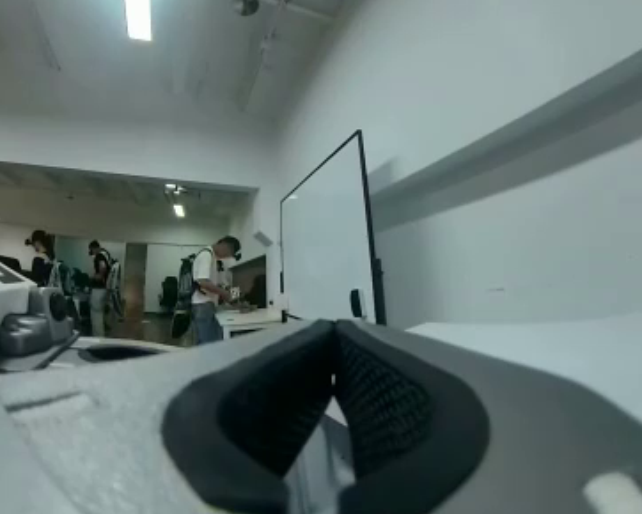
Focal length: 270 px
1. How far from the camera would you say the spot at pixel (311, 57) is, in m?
The spot at pixel (311, 57) sits about 2.08 m away.
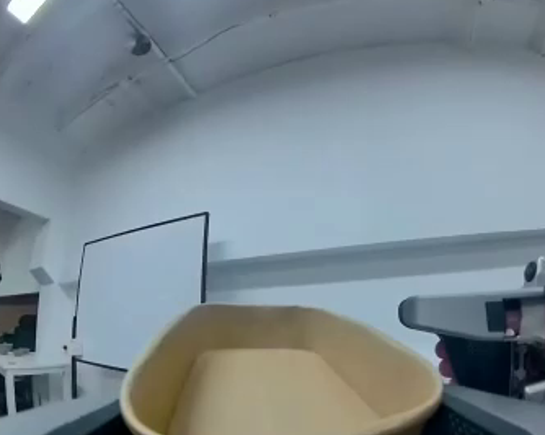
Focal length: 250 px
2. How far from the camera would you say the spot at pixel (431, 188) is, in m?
The spot at pixel (431, 188) sits about 1.19 m away.
